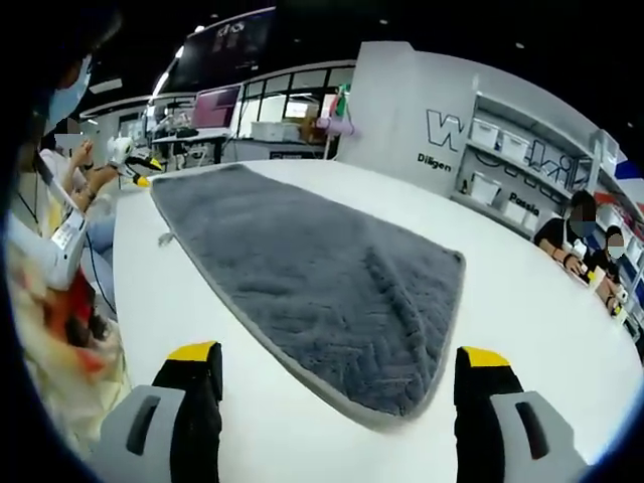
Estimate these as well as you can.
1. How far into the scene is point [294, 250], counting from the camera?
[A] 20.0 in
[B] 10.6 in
B
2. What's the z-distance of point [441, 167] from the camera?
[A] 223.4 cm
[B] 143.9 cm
A
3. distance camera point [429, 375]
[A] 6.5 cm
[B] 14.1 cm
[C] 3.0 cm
B
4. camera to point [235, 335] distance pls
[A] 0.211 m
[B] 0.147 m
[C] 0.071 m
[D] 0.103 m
B
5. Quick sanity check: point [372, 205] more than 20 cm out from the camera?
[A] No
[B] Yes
B
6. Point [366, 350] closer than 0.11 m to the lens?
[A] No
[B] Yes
A
